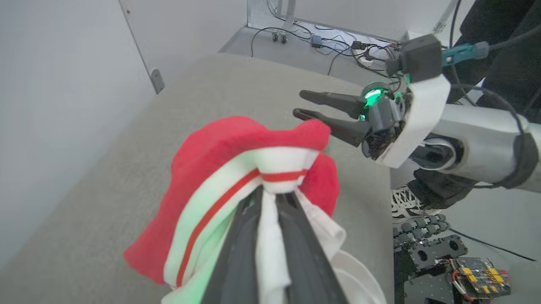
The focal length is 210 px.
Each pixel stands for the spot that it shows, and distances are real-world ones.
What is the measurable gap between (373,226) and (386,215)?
39 mm

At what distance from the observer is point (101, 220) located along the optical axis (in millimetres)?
299

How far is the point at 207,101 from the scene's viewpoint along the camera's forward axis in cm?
48.9

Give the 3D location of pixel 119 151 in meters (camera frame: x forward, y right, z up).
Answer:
(0.384, -0.279, -0.009)

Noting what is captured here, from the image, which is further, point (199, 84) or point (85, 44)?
point (199, 84)

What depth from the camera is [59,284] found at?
24.3cm

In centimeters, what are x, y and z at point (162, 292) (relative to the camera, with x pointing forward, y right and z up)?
(24.3, -12.8, -17.5)

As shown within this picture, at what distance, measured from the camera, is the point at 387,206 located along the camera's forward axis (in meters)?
0.375

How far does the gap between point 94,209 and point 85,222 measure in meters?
0.021

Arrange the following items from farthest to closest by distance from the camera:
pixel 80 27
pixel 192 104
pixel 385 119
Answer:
pixel 192 104 > pixel 80 27 > pixel 385 119

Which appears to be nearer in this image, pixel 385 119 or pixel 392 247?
pixel 385 119

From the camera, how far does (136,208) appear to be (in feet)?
1.024

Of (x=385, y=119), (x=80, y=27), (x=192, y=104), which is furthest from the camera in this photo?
(x=192, y=104)

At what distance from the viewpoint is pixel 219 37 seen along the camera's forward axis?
76.2 cm

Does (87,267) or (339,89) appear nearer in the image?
(87,267)

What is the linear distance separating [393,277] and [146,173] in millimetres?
427

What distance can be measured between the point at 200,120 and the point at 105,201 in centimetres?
21.6

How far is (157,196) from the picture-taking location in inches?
12.83

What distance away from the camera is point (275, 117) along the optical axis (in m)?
0.465

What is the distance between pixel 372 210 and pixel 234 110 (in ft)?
1.114

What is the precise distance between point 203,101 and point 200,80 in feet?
0.291

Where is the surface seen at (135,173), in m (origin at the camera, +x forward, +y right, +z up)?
(0.354, -0.228, -0.046)

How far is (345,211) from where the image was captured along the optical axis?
34.9 cm
